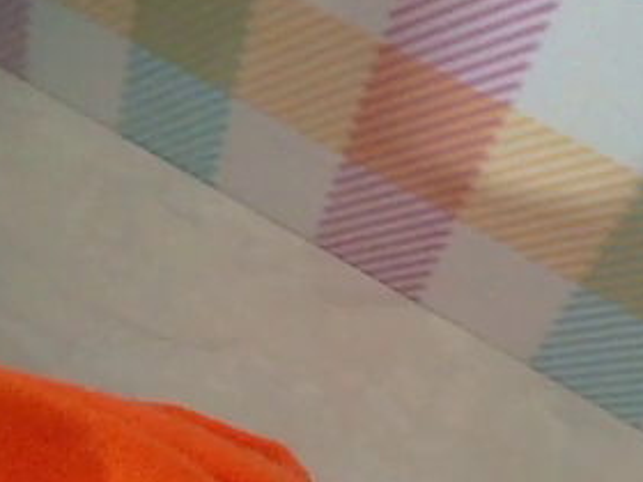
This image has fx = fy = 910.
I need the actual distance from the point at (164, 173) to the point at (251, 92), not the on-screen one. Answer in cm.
10.1 cm
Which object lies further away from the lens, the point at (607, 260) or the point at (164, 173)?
the point at (164, 173)
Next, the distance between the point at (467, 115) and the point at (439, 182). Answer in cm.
5.0 cm
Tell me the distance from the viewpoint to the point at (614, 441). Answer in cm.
58.7 cm
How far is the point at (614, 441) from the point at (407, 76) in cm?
27.3 cm
